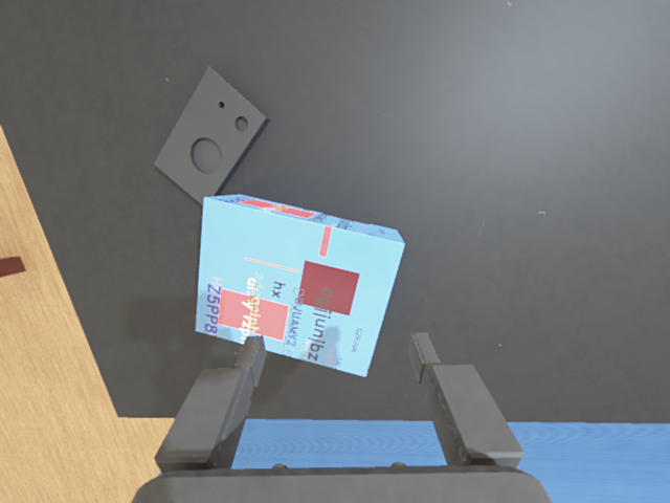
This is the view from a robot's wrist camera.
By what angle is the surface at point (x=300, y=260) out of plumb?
~90 degrees.

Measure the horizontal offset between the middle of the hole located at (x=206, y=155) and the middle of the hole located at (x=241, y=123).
~49 millimetres.

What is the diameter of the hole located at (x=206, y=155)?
~34 millimetres.

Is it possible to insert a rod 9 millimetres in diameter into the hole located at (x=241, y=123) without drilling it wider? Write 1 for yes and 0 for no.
1

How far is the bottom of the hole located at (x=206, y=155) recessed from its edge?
~5 millimetres.

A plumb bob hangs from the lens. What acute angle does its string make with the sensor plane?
~74 degrees.

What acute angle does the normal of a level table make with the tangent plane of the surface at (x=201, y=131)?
~89 degrees.

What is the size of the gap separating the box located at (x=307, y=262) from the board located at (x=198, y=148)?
~17 millimetres.

